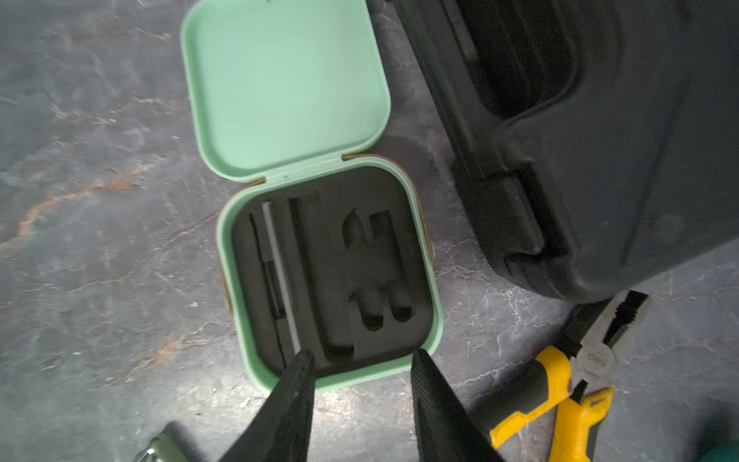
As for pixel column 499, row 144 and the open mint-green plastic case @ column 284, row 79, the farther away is the open mint-green plastic case @ column 284, row 79.
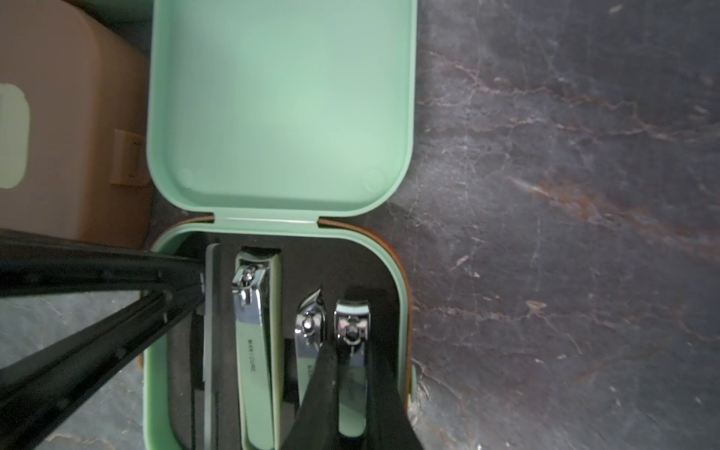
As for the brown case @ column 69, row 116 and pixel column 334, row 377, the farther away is the brown case @ column 69, row 116.
